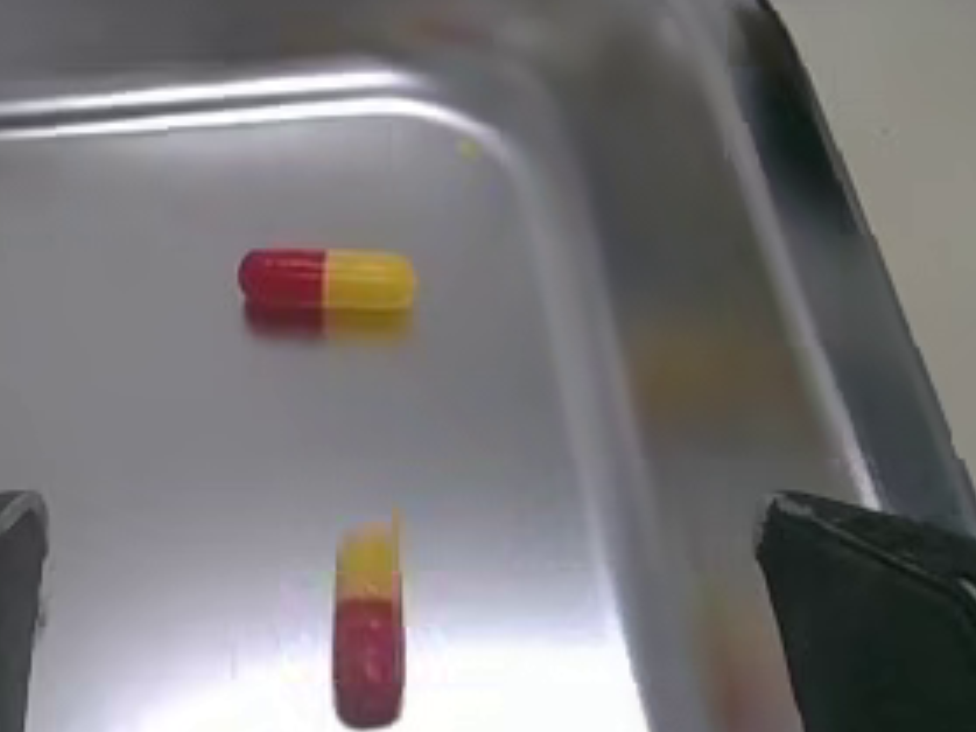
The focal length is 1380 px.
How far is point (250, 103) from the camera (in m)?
0.195
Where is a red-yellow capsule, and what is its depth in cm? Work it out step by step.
Position in the image: (285, 281)
Endpoints: (239, 281), (414, 281)
Apparent size = 414 - 239 = 175 px
True size ≈ 2.2 cm
Depth = focal length · true size / apparent size = 1380 · 2.2 / 175 = 17.3 cm
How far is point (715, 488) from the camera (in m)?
0.145
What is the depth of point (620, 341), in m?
0.165
